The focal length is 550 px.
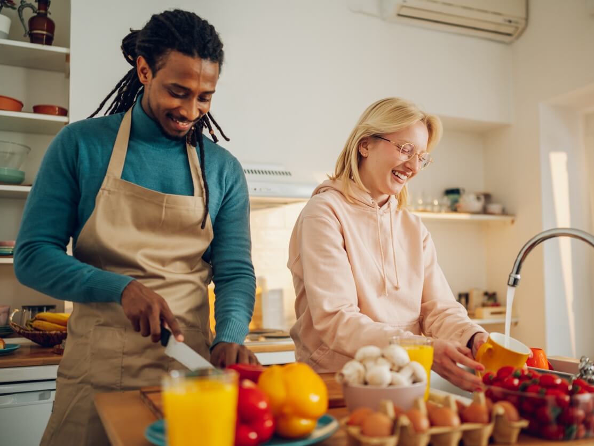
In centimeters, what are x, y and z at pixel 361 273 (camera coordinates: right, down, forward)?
(17, 13, 144)

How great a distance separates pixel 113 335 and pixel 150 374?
4.7 inches

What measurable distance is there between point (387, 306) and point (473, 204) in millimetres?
2479

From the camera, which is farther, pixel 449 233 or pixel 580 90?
pixel 449 233

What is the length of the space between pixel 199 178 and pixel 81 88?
176cm

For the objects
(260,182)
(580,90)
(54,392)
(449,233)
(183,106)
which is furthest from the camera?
(449,233)

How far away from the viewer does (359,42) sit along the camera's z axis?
3.49m

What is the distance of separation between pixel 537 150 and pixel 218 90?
6.84 ft

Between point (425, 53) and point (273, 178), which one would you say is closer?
point (273, 178)

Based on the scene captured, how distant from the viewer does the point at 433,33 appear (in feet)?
12.1

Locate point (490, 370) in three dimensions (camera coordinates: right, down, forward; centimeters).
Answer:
(38, 29, 109)

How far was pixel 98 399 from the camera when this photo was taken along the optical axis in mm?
1045

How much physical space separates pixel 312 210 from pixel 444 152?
9.08 ft

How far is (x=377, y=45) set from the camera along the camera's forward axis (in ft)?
11.6

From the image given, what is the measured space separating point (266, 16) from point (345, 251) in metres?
2.26

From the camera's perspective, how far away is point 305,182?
293cm

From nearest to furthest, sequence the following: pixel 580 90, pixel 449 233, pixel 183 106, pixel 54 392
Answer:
1. pixel 183 106
2. pixel 54 392
3. pixel 580 90
4. pixel 449 233

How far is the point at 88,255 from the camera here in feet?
4.06

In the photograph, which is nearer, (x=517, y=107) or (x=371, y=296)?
(x=371, y=296)

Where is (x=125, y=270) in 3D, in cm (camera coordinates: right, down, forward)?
(-39, 11, 124)

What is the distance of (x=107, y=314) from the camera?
1.21 meters

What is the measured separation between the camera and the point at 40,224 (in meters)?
1.16

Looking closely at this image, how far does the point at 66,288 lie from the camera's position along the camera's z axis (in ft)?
3.73
